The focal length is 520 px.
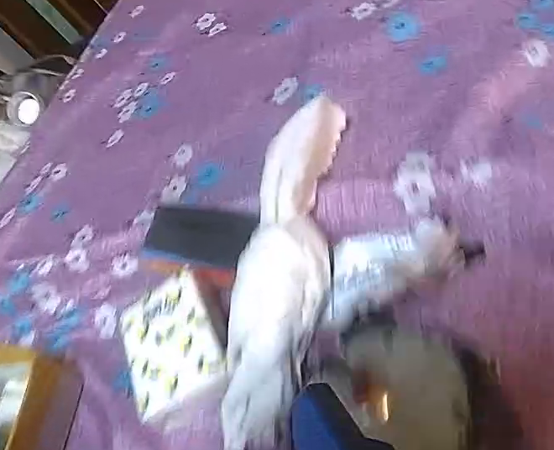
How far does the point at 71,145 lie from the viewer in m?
0.486

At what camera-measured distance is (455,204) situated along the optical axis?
0.238m

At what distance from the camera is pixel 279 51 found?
1.329 ft

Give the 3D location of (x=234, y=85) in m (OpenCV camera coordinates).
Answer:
(-0.031, -0.114, 0.410)

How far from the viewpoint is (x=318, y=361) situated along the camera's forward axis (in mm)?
222

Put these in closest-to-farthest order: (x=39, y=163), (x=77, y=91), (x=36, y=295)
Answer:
(x=36, y=295) < (x=39, y=163) < (x=77, y=91)

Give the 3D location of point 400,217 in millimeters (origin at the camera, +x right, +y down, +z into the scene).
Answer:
(63, -4, 254)

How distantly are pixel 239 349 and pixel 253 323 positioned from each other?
0.045ft

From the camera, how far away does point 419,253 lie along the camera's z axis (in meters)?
0.225

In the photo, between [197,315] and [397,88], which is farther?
[397,88]

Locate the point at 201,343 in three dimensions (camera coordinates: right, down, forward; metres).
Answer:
(-0.036, 0.057, 0.242)

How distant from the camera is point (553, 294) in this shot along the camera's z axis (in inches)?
7.88

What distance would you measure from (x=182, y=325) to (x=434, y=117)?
183 millimetres

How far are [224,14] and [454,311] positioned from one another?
394 mm

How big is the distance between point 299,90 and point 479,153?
5.90 inches

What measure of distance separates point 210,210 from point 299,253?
0.084 m

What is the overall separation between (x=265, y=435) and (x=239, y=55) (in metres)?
0.325

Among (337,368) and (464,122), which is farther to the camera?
(464,122)

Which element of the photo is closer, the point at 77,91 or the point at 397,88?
the point at 397,88

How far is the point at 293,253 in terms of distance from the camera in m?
0.230

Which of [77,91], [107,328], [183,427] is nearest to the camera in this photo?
[183,427]

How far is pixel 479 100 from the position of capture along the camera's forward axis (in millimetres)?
278

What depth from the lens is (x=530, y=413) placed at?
0.583 feet
